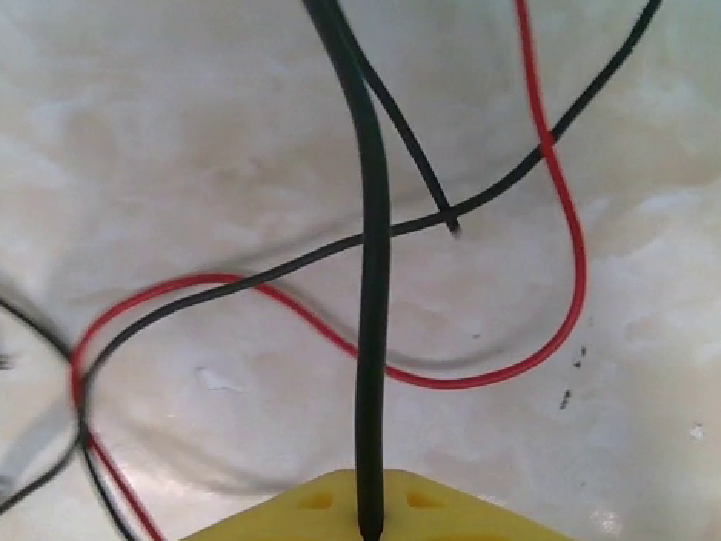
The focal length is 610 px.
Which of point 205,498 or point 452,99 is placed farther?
point 205,498

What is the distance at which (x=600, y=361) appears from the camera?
0.184m

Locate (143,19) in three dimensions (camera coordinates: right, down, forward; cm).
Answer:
(-7.0, -8.1, 19.3)

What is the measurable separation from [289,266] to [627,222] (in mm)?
104

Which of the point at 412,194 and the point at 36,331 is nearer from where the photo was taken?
the point at 412,194

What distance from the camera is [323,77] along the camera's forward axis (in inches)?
7.36

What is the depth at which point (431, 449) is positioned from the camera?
19.4 cm

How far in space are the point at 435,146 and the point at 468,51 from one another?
29mm

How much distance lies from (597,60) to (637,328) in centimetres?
8.0

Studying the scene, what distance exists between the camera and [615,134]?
0.580ft

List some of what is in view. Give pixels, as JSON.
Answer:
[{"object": "black cable", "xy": [371, 286]}]

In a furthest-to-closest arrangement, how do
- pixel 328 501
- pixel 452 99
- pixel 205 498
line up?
pixel 205 498
pixel 452 99
pixel 328 501

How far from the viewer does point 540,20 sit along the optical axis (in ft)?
0.579

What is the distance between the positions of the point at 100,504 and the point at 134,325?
6.8 cm

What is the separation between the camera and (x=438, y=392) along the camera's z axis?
7.56 inches

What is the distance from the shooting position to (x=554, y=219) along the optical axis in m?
0.182

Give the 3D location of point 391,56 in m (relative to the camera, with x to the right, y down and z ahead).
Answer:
(0.009, -0.065, 0.184)

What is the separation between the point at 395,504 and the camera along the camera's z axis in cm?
7.8
